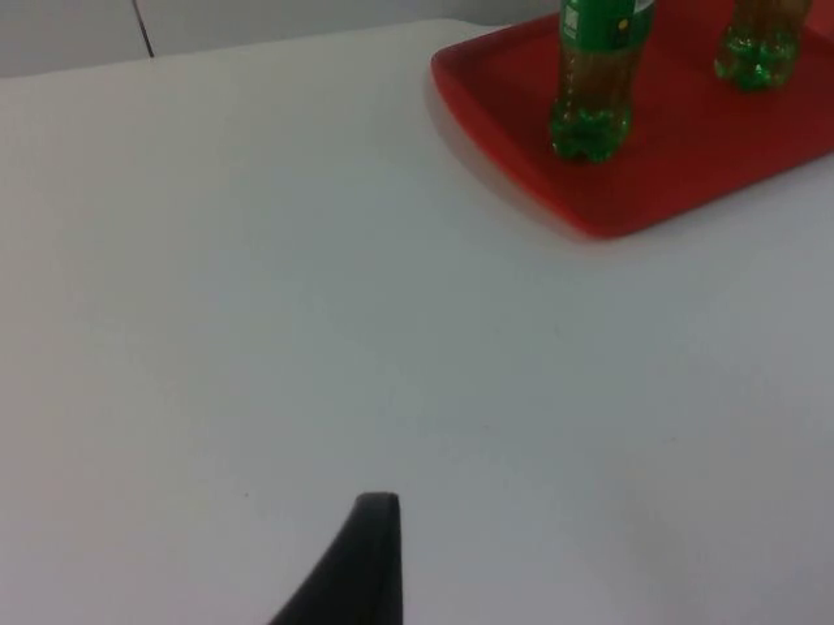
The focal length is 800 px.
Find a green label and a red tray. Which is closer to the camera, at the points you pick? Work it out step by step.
Green label: at (594, 25), depth ≈ 52.0 cm
Red tray: at (705, 139), depth ≈ 62.3 cm
Depths: 52.0 < 62.3
Answer: green label
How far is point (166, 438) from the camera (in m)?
0.47
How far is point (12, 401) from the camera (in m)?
0.49
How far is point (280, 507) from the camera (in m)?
0.44
